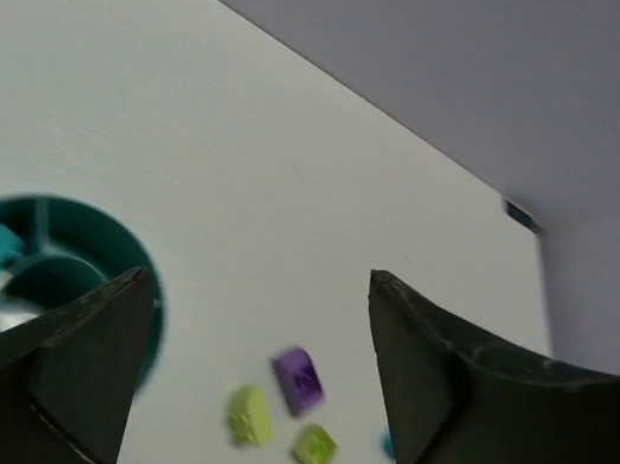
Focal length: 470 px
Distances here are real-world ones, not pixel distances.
Euclidean the point at (x=263, y=292)–the point at (x=574, y=167): 579mm
the point at (x=141, y=185) depth from viewpoint: 419mm
measured depth of the point at (x=263, y=292): 475mm
camera-to-point at (x=574, y=167) distance: 773mm
depth order the point at (x=540, y=295) vs the point at (x=270, y=386) - farther: the point at (x=540, y=295)
the point at (x=540, y=295) distance from the point at (x=141, y=185): 720mm
